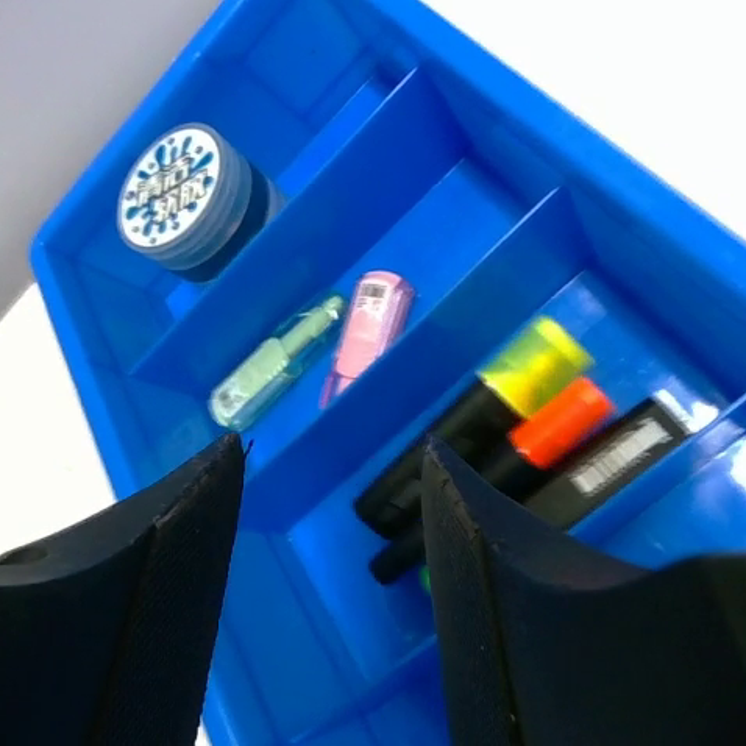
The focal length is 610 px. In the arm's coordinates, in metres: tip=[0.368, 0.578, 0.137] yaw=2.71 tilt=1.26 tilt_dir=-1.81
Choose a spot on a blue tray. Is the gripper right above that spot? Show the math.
Blue tray: at (423, 164)
Going straight down, the gripper lands at: (479, 500)
Gap right in the picture ≈ -0.008 m
Gap up in the picture ≈ 0.144 m
Picture right, in the arm's axes = (cos(yaw), sin(yaw)) = (cos(2.71), sin(2.71)) = (-0.908, 0.418)
Picture up, in the arm's axes = (-sin(yaw), cos(yaw)) = (-0.418, -0.908)
Move = gap right · picture right + gap up · picture up = -0.008 · (-0.908, 0.418) + 0.144 · (-0.418, -0.908) = (-0.053, -0.134) m
Goal = tip + move = (0.368, 0.578) + (-0.053, -0.134) = (0.315, 0.444) m
Distance to move = √((-0.053)² + (-0.134)²) = 0.144 m
Lined up (within 0.02 m)? 0.144 ≥ 0.02, so no
